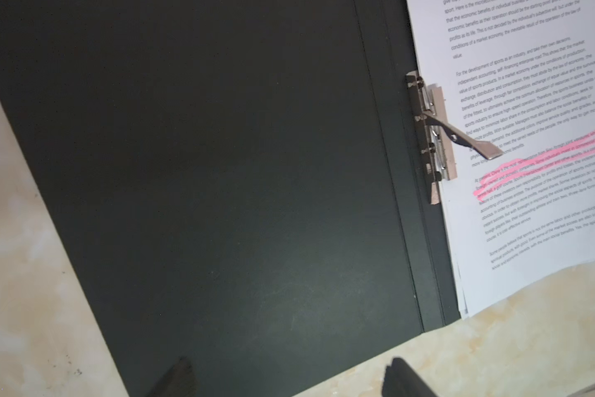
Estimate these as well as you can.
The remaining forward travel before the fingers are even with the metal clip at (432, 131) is 6.4in.
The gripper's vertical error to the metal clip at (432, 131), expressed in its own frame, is 1.7in up.
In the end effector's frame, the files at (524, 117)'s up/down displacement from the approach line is 2.0in up.
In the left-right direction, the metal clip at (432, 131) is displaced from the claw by 4.6in right.
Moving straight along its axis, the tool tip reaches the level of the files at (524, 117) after 7.5in.
